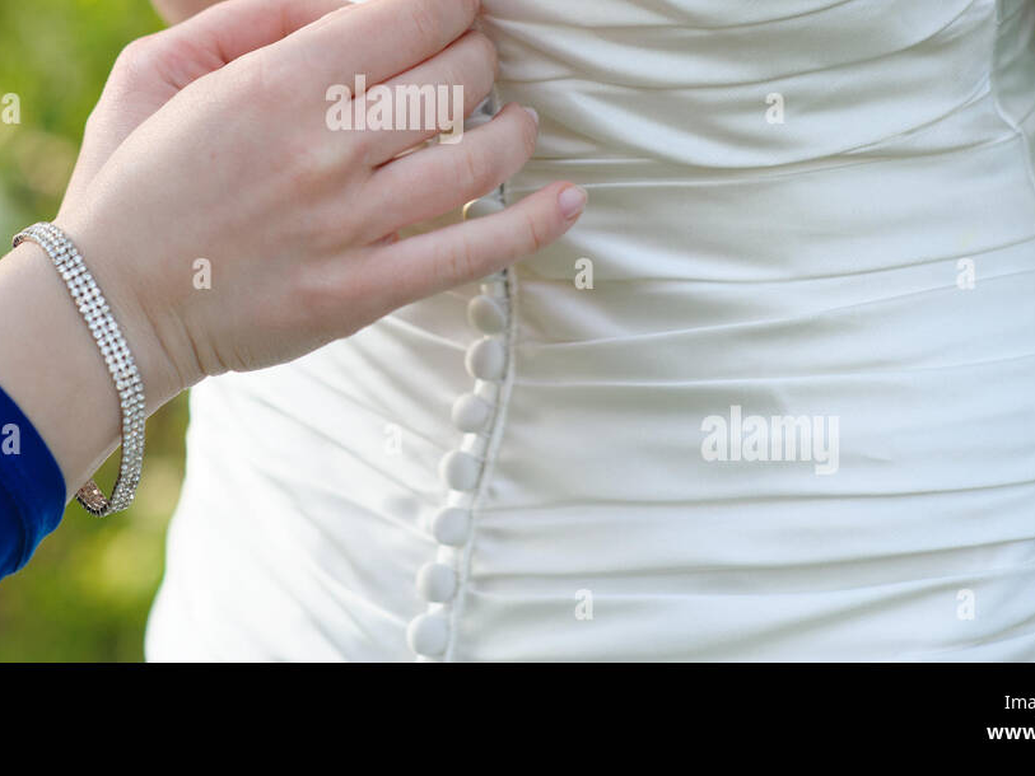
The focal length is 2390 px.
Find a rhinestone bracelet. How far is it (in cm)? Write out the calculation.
Pixel: (113, 365)
Opposite edges: (54, 225), (134, 500)
Span in the image = sqrt((134 - 54)**2 + (500 - 225)**2) = 286 px
Actual span ~ 7.5 cm
Distance = focal length * actual span / span in the image = 2390 * 7.5 / 286 = 62.7 cm
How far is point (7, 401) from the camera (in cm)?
61.3
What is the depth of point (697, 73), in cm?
67.4
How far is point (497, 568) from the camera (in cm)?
72.4
